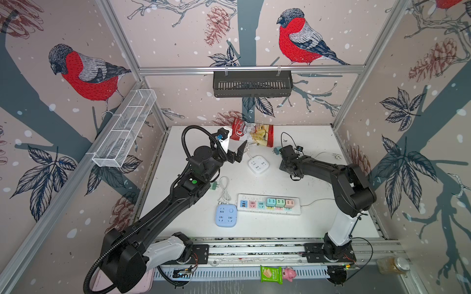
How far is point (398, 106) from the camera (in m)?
0.732
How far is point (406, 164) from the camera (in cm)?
71.1
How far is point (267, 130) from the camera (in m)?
1.159
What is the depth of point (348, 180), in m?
0.558
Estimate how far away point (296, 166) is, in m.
0.721
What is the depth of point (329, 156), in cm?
106.2
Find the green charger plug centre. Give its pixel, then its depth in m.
(280, 203), 0.820 m
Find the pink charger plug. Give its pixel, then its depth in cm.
(289, 203), 81.8 cm
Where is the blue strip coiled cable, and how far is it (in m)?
(226, 197), 0.903 m
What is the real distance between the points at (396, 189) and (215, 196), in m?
0.820
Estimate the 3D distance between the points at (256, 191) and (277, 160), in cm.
23.7
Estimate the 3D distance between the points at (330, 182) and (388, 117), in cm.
51.5
